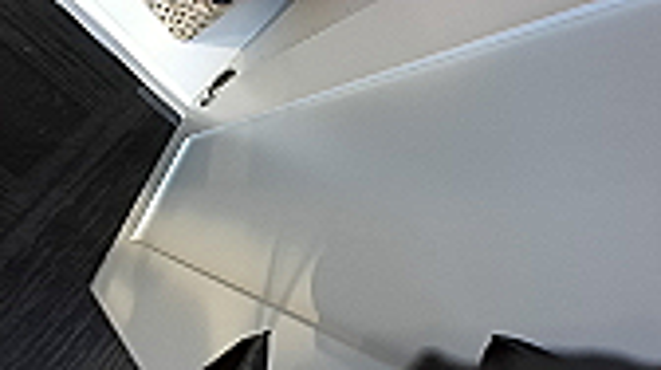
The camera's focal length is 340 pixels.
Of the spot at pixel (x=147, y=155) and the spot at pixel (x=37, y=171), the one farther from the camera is the spot at pixel (x=147, y=155).
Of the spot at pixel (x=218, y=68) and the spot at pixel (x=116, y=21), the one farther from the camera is the spot at pixel (x=218, y=68).
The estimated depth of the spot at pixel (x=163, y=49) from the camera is sixty-three centimetres.
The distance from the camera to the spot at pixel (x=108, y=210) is sixty-seven centimetres.
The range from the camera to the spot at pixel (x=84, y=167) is sixty-five centimetres.
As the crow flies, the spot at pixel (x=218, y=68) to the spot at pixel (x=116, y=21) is nineteen centimetres.
